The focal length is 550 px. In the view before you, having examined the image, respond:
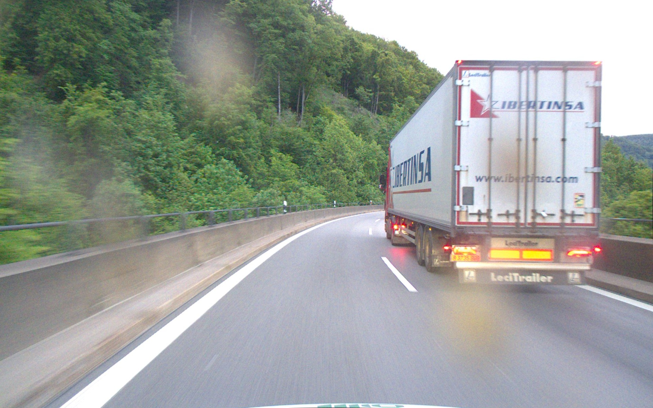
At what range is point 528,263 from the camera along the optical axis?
904cm

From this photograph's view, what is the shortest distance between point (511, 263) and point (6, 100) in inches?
2913

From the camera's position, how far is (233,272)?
1172 cm

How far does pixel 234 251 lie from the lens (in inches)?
619

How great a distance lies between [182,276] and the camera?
1008 centimetres

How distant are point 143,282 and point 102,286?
148cm

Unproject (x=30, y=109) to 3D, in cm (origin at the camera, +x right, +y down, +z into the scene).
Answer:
(-3665, -1060, 6669)

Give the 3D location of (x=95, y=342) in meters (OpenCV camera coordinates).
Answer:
(-2.29, 1.31, 5.32)

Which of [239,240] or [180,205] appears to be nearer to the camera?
[239,240]

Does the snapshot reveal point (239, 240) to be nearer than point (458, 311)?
No

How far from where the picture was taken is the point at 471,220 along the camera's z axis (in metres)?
8.84

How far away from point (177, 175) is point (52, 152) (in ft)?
59.1

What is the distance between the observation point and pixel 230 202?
71282mm

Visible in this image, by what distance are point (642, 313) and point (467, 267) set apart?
2580mm

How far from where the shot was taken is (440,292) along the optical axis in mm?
9532

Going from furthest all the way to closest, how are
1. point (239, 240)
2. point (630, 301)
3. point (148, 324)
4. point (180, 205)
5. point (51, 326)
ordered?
point (180, 205)
point (239, 240)
point (630, 301)
point (148, 324)
point (51, 326)

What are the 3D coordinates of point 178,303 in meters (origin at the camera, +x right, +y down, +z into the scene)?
(-2.14, 1.37, 7.65)

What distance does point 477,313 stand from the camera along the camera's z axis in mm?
7805

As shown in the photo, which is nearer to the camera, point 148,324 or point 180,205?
point 148,324

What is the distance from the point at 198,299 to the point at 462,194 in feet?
14.9

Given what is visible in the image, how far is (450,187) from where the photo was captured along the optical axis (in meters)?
8.98

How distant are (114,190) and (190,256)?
56.7m

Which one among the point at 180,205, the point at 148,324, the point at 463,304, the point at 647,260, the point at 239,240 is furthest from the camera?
the point at 180,205
